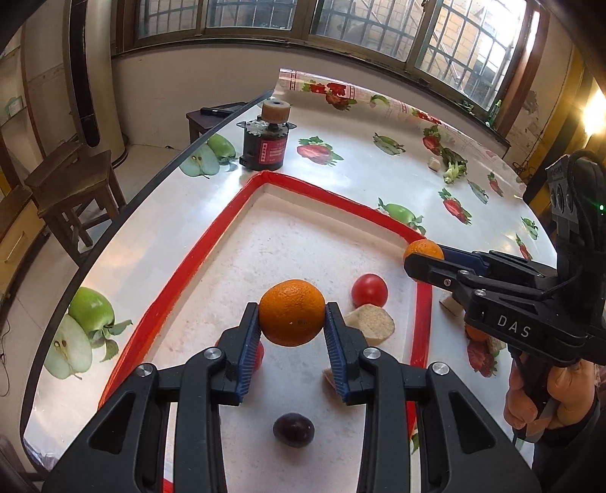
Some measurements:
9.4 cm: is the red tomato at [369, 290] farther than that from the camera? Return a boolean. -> True
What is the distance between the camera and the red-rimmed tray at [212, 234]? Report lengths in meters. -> Around 0.192 m
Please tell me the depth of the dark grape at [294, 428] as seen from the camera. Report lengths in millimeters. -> Around 115 mm
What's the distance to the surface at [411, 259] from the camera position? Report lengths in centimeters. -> Around 15.2 cm
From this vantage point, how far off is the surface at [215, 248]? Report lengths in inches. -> Around 8.3 in
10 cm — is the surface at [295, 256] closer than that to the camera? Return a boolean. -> False
